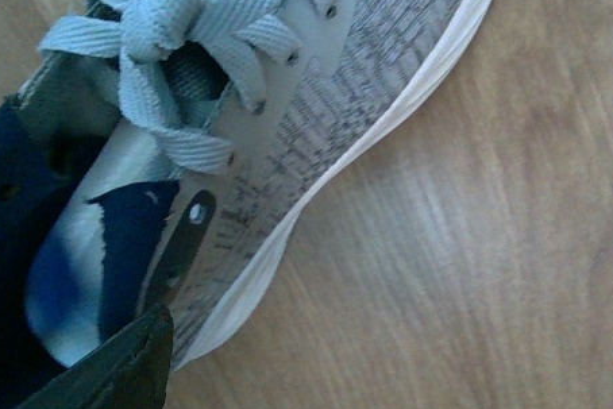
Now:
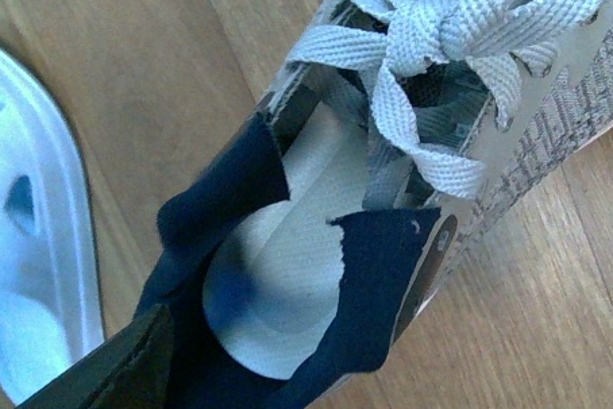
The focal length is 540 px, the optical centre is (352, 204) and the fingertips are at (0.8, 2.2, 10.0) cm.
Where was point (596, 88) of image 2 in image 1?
[355, 78]
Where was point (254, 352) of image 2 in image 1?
[74, 349]
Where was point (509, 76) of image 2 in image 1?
[247, 62]
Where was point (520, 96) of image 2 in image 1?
[263, 81]
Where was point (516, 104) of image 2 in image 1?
[260, 89]
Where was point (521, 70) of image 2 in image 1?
[260, 58]
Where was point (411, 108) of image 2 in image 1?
[155, 92]
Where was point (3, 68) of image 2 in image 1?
out of view
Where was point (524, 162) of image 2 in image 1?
[296, 147]
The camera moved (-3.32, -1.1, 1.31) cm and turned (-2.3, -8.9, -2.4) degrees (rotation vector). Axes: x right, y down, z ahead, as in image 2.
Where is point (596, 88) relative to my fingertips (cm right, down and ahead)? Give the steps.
Same point in image 1: (355, 78)
Lens distortion: small
Without the rotation = (355, 78) rotated by (2.3, 8.9, 2.4) degrees = (446, 55)
Parallax in x = 446 - 596 = -150 px
Pixels from centre = 446 - 352 = 94 px
Depth = (focal length * move right - pixels from centre * move ahead) / parallax = (540 * (-3.32) - 94 * 1.31) / (-150) = (-1792.8 - 123.14) / (-150) = -1915.94 / (-150) = 12.8 cm
Right of the camera = (x - centre x) * depth / focal length = (596 - 352) * 12.8 / 540 = 5.8 cm
Down from the camera = (y - centre y) * depth / focal length = (88 - 204) * 12.8 / 540 = -2.7 cm
From the fingertips = (right, down, depth) - fingertips = (5.8, -2.7, 12.8) - (0.8, 2.2, 10.0) = (5.0, -4.9, 2.8) cm
Between the fingers? no
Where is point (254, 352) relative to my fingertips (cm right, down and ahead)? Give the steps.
Same point in image 1: (74, 349)
Lens distortion: small
Without the rotation = (74, 349) rotated by (2.3, 8.9, 2.4) degrees = (170, 308)
Parallax in x = 170 - 254 = -84 px
Pixels from centre = 170 - 352 = -182 px
Depth = (focal length * move right - pixels from centre * move ahead) / parallax = (540 * (-3.32) - (-182) * 1.31) / (-84) = (-1792.8 - (-238.42)) / (-84) = -1554.38 / (-84) = 18.5 cm
Right of the camera = (x - centre x) * depth / focal length = (254 - 352) * 18.5 / 540 = -3.4 cm
Down from the camera = (y - centre y) * depth / focal length = (352 - 204) * 18.5 / 540 = 5.1 cm
From the fingertips = (right, down, depth) - fingertips = (-3.4, 5.1, 18.5) - (0.8, 2.2, 10.0) = (-4.2, 2.9, 8.5) cm
Between the fingers? no
